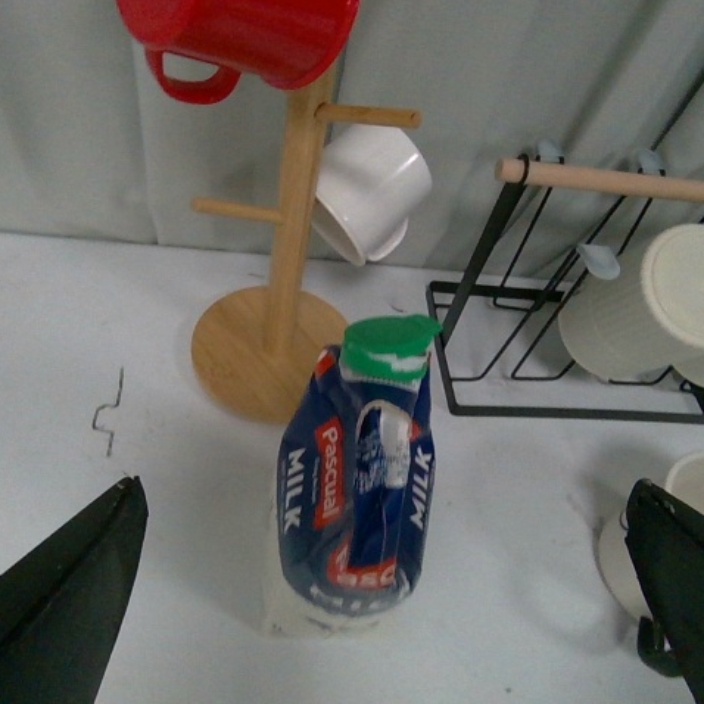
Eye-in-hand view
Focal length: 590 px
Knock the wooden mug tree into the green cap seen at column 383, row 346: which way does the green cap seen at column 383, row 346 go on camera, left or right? right
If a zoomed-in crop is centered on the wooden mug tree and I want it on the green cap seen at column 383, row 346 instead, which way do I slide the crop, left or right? right
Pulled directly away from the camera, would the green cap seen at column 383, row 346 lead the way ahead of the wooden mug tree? no
